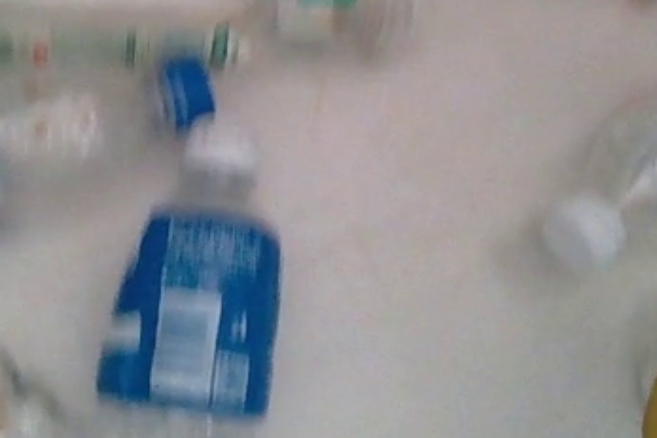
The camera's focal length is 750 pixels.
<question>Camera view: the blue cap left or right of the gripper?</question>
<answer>left</answer>
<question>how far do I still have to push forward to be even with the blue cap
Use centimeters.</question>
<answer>about 21.5 cm</answer>
